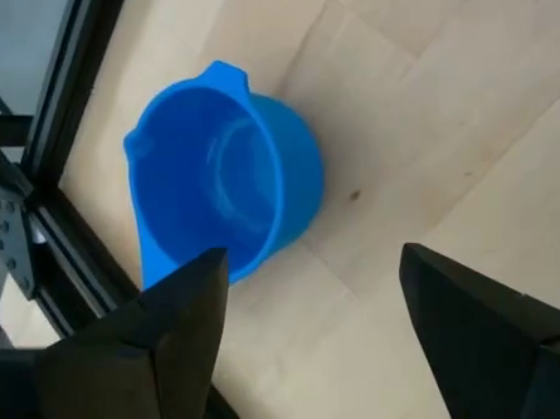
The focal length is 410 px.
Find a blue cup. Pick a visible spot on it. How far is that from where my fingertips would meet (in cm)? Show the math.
Where the fingertips would meet: at (319, 268), depth: about 11.0 cm
Blue cup: at (222, 186), depth: about 20.6 cm
Forward = object depth - fingertip depth = 20.6 - 11.0 = 9.6 cm
Right of the fingertips: about -4.0 cm
Down from the fingertips: about -2.4 cm
Distance = sqrt(forward^2 + right^2 + down^2) = sqrt(9.6^2 + (-4.0)^2 + (-2.4)^2) = 10.7 cm
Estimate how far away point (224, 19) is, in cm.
20.0
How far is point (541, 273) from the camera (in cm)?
14.3
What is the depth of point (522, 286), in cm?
14.6
